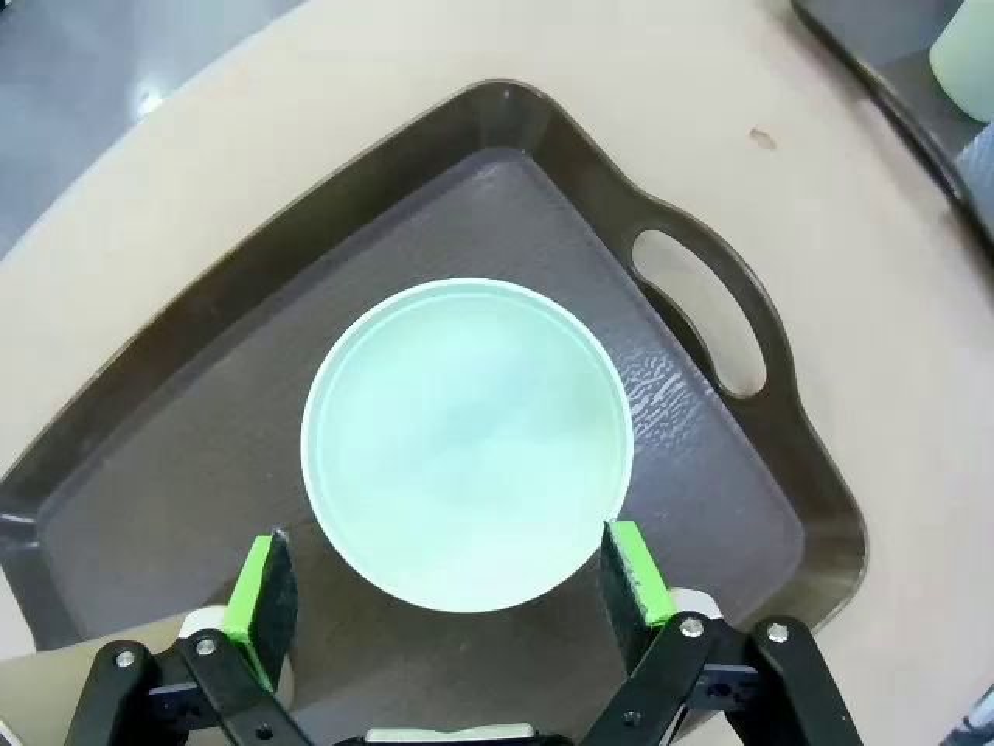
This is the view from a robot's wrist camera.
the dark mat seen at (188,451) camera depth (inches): 9.9
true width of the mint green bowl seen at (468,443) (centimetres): 11.3
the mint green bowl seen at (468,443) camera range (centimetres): 19.6
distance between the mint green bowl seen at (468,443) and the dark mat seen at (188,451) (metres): 0.151
